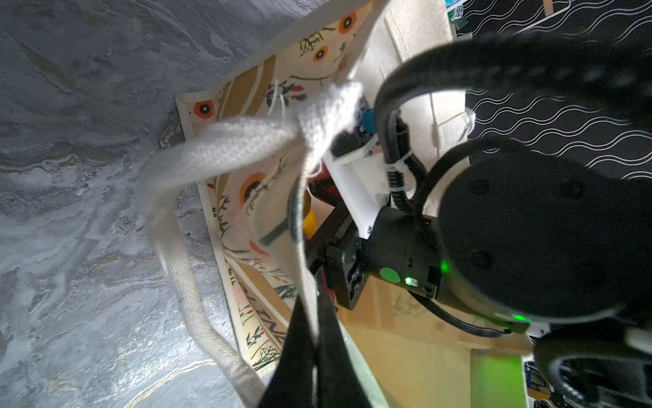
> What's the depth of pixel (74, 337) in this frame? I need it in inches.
8.2 in
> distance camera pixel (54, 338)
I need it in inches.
7.9 in
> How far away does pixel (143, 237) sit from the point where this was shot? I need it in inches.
10.0 in
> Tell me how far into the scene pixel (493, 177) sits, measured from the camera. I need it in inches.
3.8 in
